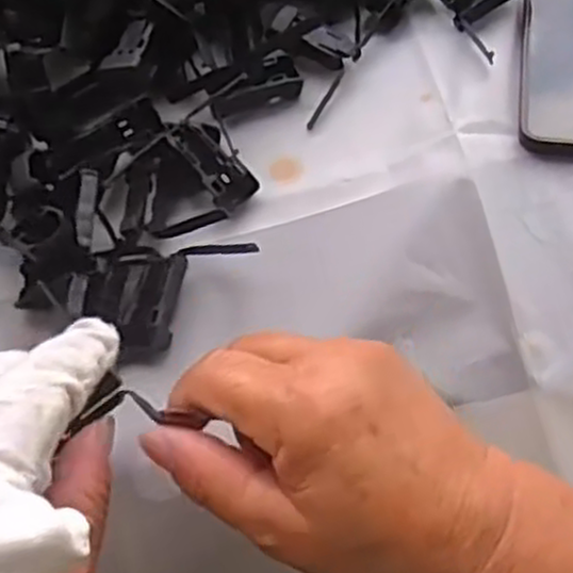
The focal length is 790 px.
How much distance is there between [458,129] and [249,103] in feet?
0.361

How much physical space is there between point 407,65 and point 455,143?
0.065 meters

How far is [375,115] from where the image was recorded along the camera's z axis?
0.395 meters

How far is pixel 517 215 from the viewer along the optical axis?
0.355 metres

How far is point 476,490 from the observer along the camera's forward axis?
0.863 ft

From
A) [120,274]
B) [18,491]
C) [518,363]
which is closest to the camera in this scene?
[18,491]

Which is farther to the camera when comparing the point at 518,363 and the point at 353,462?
the point at 518,363

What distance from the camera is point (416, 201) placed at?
1.169ft

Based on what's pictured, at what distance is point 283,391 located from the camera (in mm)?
253

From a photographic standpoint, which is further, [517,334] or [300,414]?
[517,334]

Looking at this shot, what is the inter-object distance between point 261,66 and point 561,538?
0.261 meters

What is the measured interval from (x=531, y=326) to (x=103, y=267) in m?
0.185

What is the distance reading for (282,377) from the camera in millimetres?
257

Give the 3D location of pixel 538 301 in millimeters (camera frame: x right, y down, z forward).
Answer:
(110, 7, 336)

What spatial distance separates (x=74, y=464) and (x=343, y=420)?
0.300 ft

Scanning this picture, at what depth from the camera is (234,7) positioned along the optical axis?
406mm

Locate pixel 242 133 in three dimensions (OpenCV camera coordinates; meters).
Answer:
(-0.022, -0.077, 0.403)

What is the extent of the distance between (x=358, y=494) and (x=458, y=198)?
158mm

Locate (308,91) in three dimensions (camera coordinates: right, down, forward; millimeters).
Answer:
(12, -102, 408)

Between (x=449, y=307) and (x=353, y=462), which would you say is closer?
(x=353, y=462)

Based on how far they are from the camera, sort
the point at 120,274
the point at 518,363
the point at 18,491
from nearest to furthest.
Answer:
the point at 18,491, the point at 518,363, the point at 120,274

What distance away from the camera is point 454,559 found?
0.833 ft

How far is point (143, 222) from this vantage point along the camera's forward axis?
363mm
